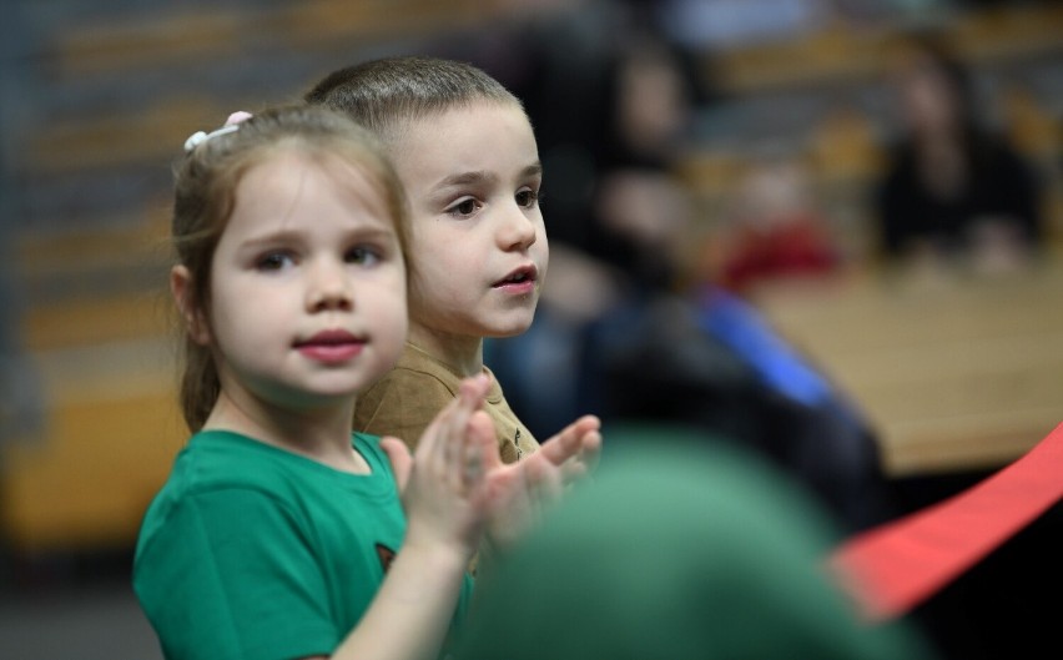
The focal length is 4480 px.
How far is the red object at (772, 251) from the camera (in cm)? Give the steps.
Edge pixels: (720, 279), (836, 253)
Real span ≈ 18.1 cm
Span in pixels = √((836 − 720)² + (279 − 253)²) = 119 px
Depth = focal length × real span ÷ span in pixels = 4480 × 18.1 ÷ 119 = 681.4 cm
